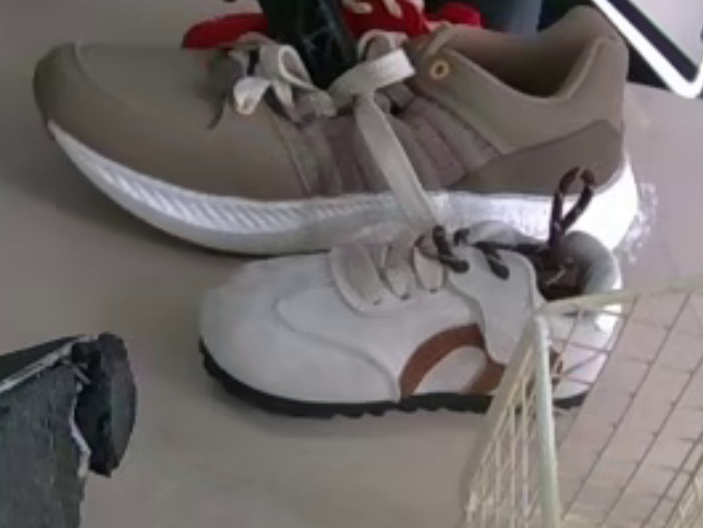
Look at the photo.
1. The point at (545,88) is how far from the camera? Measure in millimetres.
roughly 460 mm
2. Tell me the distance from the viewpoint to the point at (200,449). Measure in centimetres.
roughly 35.3 cm
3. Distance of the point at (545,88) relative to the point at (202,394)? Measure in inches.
roughly 8.1 in
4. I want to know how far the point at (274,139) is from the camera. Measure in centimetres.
roughly 41.7 cm
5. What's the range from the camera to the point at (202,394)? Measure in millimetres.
roughly 373 mm
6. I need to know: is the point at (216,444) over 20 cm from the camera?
yes
